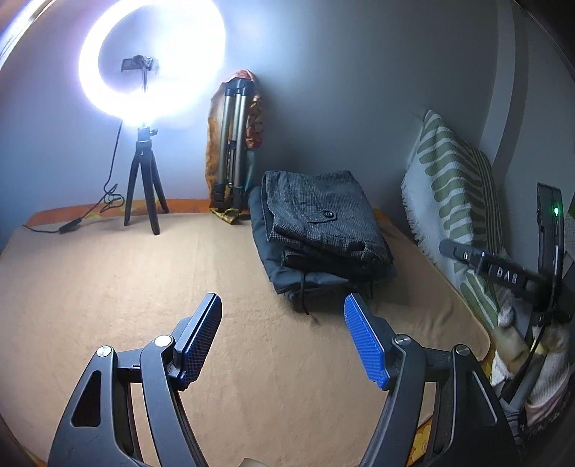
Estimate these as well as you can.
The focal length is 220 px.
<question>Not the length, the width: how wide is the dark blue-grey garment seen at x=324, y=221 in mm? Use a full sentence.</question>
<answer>Measured across, the dark blue-grey garment seen at x=324, y=221 comes to 194 mm.</answer>
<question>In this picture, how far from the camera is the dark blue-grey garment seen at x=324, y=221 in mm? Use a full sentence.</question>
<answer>The image puts the dark blue-grey garment seen at x=324, y=221 at a depth of 377 mm.</answer>
